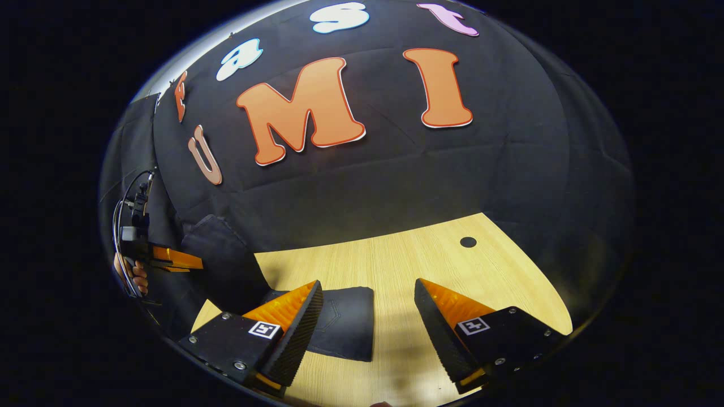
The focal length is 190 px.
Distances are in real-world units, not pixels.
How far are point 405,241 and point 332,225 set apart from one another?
0.263 metres

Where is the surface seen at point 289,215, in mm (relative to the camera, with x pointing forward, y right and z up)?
(624, -271, -31)

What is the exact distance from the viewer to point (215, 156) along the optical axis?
50.4 cm

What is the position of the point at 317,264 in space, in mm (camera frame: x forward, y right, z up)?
(600, -164, -226)

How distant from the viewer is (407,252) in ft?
1.785

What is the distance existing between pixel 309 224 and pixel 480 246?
595 mm

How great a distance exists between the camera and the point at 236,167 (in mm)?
528

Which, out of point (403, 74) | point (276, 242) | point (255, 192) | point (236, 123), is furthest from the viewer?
point (276, 242)

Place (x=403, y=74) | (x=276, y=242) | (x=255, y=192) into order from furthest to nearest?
1. (x=276, y=242)
2. (x=255, y=192)
3. (x=403, y=74)

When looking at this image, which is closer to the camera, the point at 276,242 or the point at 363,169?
the point at 363,169

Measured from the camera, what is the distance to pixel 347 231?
0.654 meters

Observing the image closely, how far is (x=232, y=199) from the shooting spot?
0.601m

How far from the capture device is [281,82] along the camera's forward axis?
358 mm

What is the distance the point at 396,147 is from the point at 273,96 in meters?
0.406

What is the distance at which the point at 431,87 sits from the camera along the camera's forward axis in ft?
1.170

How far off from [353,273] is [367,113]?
1.716ft

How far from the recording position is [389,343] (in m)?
0.279

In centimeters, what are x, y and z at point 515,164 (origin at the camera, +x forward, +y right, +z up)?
(46.3, 55.0, 17.8)

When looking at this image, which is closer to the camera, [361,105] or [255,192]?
[361,105]

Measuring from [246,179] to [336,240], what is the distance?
434 mm

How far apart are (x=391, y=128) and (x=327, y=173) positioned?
9.35 inches

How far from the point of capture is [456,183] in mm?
532

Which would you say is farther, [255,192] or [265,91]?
[255,192]
